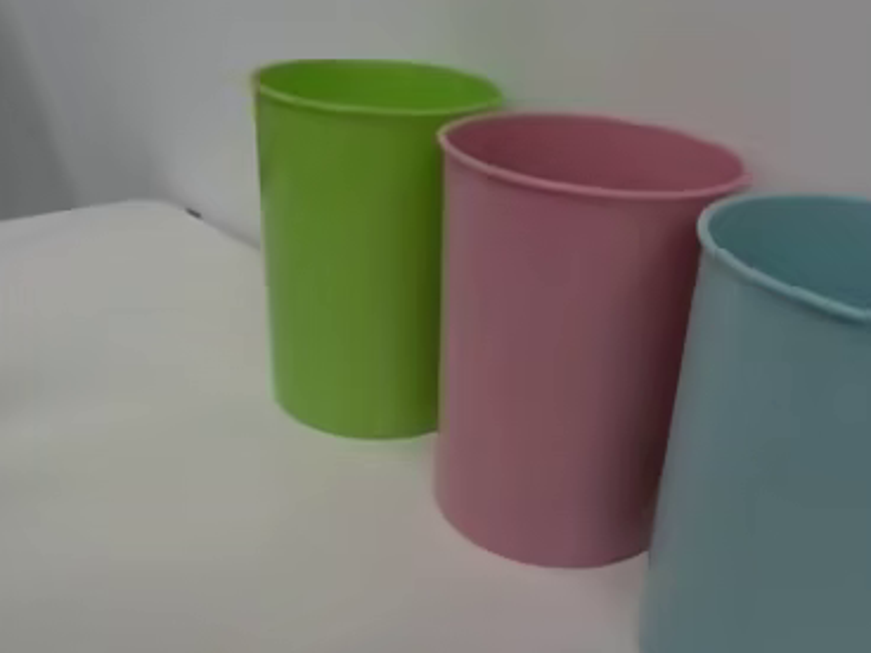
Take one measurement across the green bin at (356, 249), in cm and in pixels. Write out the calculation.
Actual span ≈ 26.8 cm
Edges: (377, 60), (377, 438)
Span in the image = 438 − 60 = 378 px
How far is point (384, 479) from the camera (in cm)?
60.0
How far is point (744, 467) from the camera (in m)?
0.38
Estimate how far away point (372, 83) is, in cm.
65.5
